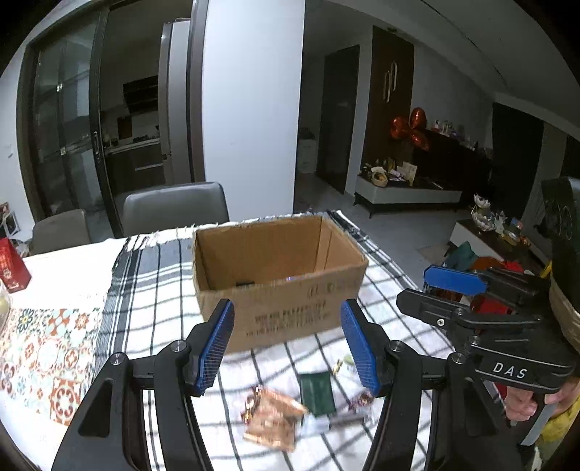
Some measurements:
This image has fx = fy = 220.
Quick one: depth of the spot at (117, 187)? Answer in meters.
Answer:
2.59 meters
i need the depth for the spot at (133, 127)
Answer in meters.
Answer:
2.55 meters
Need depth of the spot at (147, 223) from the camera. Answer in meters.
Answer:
0.62 meters
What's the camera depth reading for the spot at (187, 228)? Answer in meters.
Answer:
0.63 meters
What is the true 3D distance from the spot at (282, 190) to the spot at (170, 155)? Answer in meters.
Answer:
0.85 meters
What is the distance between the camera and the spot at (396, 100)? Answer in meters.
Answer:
1.95 meters
